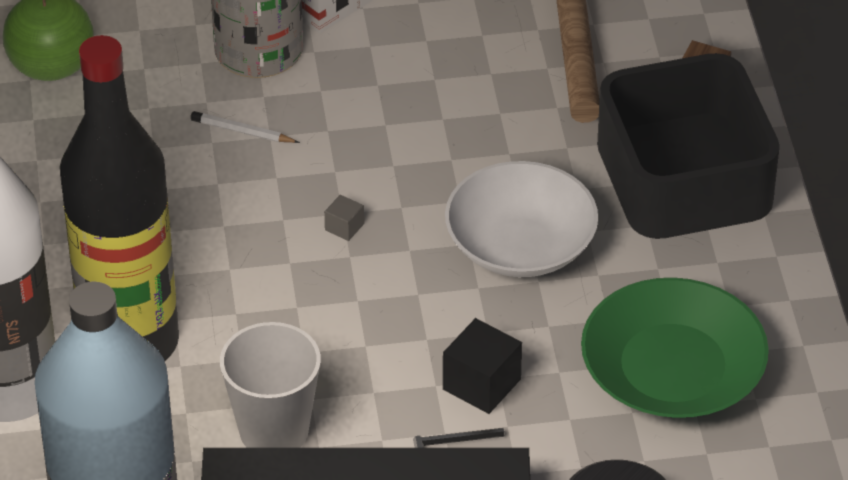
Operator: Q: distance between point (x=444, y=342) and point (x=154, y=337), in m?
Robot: 0.22
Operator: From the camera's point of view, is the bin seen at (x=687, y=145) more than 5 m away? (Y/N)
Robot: N
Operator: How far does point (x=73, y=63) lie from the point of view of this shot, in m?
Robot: 2.65
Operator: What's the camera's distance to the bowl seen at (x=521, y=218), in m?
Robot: 2.56
